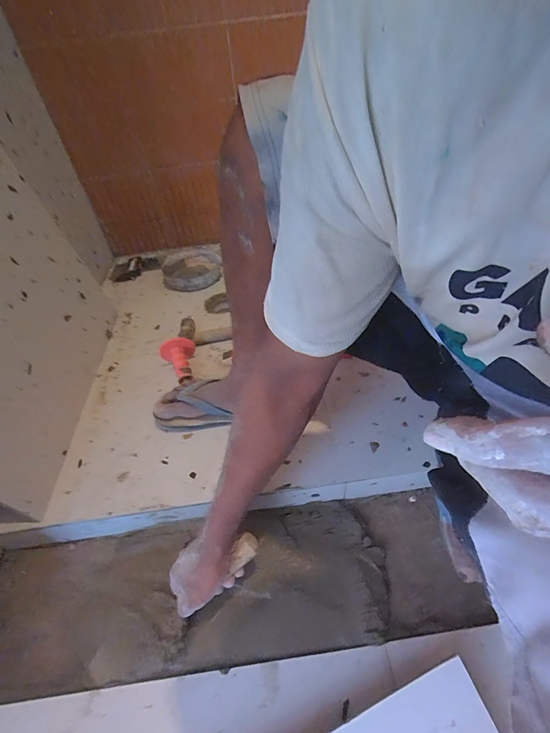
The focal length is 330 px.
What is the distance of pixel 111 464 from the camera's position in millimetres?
617

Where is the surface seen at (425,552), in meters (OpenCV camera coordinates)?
(0.246, 0.303, 0.536)

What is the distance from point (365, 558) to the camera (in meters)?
0.530

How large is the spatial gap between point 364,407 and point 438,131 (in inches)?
21.81

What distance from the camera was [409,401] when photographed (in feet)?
2.153

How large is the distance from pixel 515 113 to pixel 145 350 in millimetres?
850

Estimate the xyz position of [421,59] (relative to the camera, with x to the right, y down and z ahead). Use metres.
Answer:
(0.057, -0.120, 0.133)

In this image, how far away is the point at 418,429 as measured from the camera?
0.605m

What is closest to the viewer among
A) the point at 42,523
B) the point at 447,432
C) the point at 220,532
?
the point at 447,432

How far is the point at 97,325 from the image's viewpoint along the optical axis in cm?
87.9

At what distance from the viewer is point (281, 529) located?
57.1 centimetres

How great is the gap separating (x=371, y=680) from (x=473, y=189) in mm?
556

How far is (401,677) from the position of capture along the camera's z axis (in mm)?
422

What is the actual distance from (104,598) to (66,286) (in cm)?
65.8

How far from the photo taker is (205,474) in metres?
0.585

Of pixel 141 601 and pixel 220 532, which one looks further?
pixel 141 601

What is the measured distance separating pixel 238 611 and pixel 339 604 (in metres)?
0.151

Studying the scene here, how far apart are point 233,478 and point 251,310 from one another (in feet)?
0.801

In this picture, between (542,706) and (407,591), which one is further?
(407,591)

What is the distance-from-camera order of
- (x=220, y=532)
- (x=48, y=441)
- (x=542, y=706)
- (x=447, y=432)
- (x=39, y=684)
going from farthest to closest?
(x=48, y=441), (x=39, y=684), (x=220, y=532), (x=542, y=706), (x=447, y=432)

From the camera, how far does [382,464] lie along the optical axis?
1.887ft

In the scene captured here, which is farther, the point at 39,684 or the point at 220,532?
the point at 39,684

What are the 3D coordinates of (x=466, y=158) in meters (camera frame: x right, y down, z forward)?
(0.086, -0.093, 0.152)
